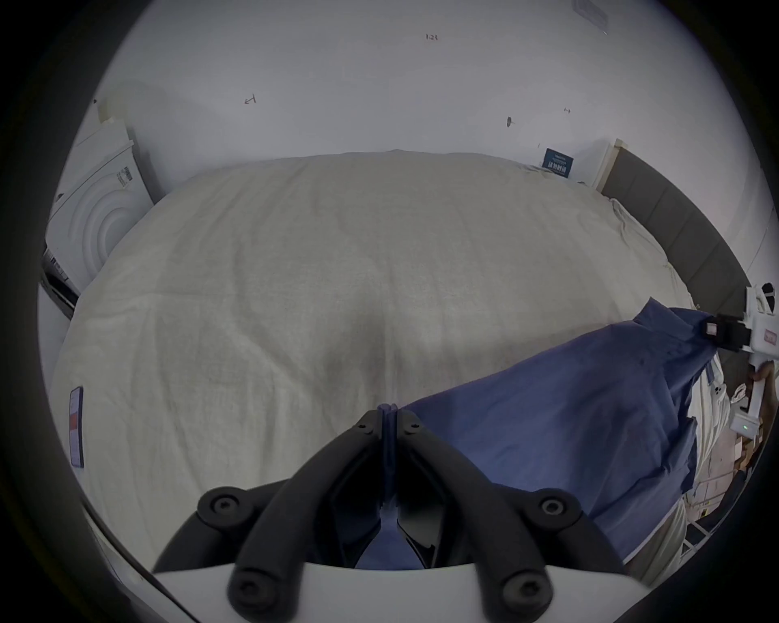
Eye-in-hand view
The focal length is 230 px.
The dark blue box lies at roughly 724 mm from the camera.
